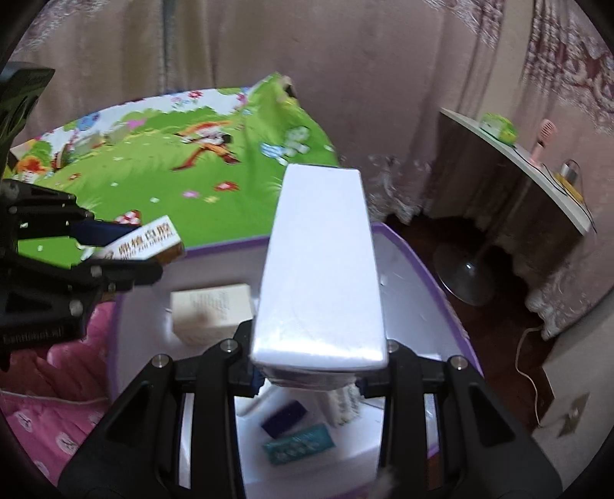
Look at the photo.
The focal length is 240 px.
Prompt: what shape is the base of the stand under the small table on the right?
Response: it's a round, flat disc.

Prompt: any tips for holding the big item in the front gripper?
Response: grip it evenly on both sides and not too hard, so it doesn't get crushed or slip out.

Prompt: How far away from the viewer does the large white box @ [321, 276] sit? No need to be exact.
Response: 0.07 m.

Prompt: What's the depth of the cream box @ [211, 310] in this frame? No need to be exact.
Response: 0.24 m.

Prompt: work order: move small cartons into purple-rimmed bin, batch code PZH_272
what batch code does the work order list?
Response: the batch code is PZH_272.

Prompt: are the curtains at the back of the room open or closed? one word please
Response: closed

